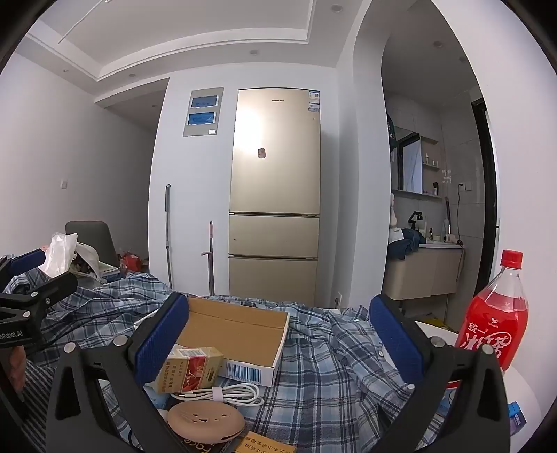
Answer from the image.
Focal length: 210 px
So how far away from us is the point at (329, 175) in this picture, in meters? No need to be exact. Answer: 1.71 m
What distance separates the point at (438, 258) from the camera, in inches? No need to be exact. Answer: 50 in
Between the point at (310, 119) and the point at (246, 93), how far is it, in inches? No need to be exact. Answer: 18 in
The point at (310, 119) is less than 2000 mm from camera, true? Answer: yes
